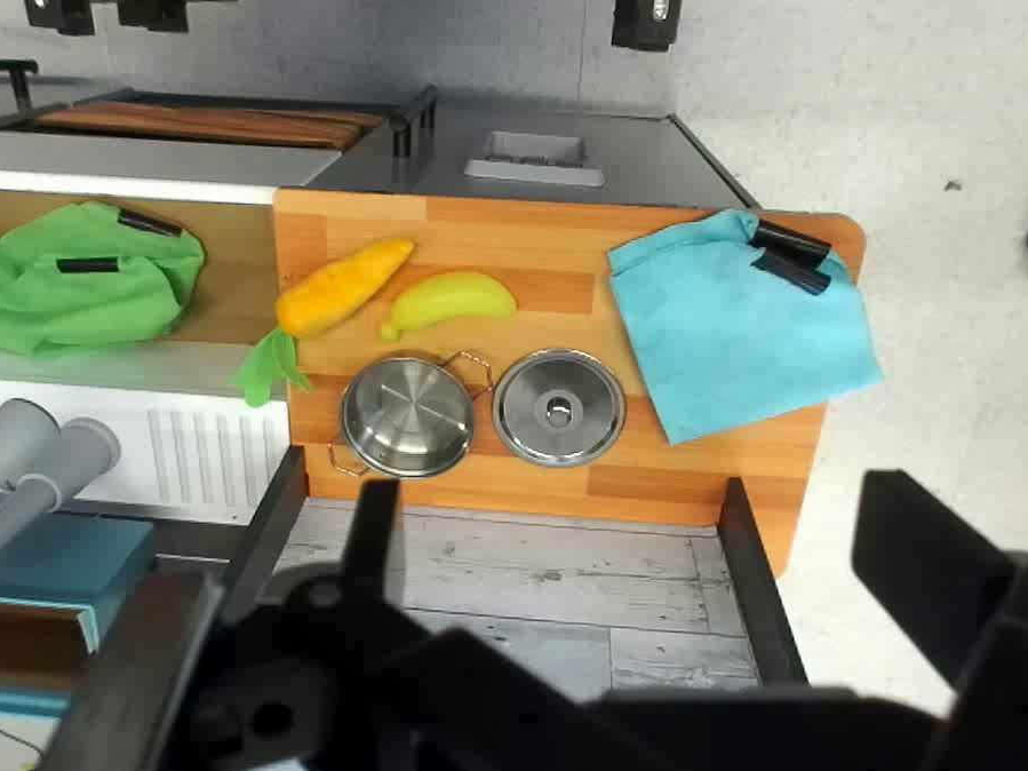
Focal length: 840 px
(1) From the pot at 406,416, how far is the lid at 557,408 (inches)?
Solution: 4.4 in.
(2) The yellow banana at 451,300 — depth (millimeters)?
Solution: 560 mm.
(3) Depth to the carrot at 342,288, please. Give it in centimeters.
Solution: 55.6 cm.
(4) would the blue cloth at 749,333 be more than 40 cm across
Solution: No.
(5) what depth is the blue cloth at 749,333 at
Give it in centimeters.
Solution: 55.7 cm.
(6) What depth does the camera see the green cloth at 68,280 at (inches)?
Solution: 26.3 in.
